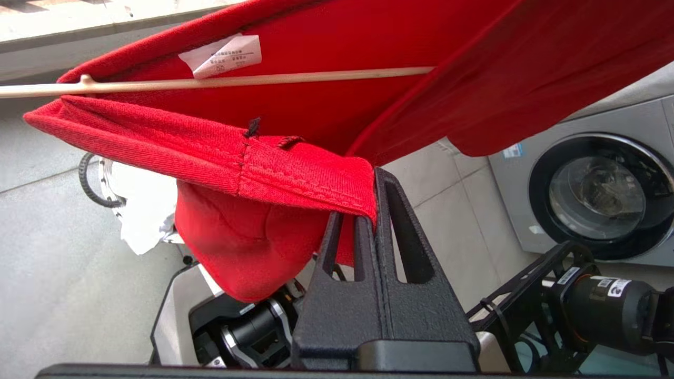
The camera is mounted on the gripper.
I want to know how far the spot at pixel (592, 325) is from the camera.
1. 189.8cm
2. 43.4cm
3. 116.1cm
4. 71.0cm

2

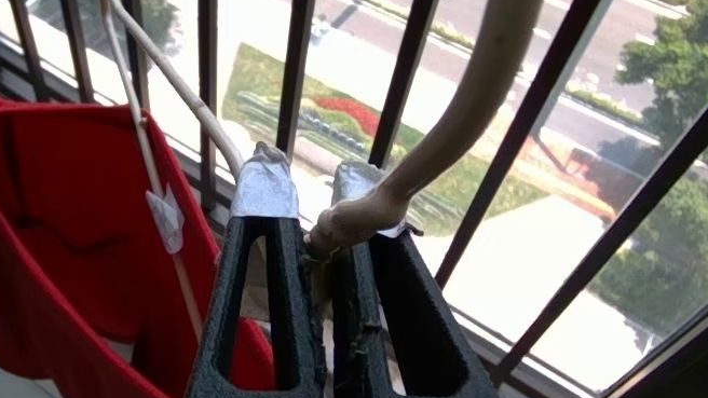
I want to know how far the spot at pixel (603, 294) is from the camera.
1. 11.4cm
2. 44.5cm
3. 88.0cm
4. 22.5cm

3

